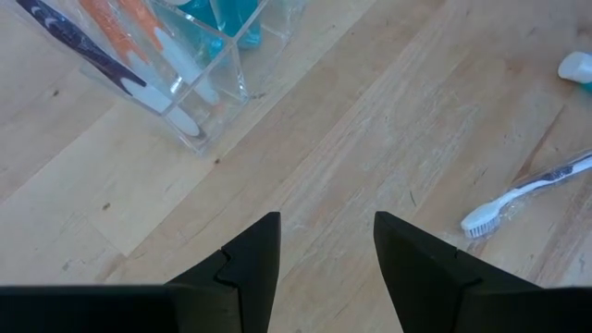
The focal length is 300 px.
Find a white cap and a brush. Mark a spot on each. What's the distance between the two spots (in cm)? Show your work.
White cap: at (574, 70), depth ≈ 26.1 cm
Brush: at (479, 223), depth ≈ 22.2 cm
Difference across the image ≈ 16.7 cm
Depth difference = 26.1 - 22.2 = 3.9 cm
Total distance = sqrt(difference across the image^2 + depth difference^2) = sqrt(16.7^2 + 3.9^2) = 17.1 cm
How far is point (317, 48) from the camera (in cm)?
25.7
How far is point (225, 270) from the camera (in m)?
0.06
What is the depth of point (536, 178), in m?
0.24
